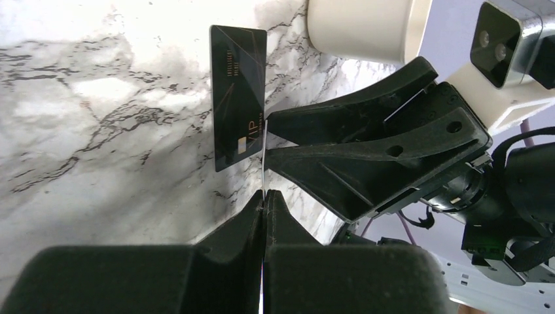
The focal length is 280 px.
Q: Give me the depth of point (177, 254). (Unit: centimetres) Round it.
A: From where the picture was taken, point (177, 254) is about 3 centimetres away.
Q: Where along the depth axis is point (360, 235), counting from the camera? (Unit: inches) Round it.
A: Point (360, 235) has a depth from the camera of 24 inches.
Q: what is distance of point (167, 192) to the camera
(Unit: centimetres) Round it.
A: The camera sees point (167, 192) at a depth of 15 centimetres.
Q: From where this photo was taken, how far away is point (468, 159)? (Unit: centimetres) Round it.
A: Point (468, 159) has a depth from the camera of 16 centimetres.
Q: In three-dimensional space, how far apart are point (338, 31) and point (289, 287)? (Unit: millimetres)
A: The Euclidean distance from point (338, 31) to point (289, 287) measures 222 millimetres.
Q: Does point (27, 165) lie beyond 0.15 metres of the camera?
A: No.
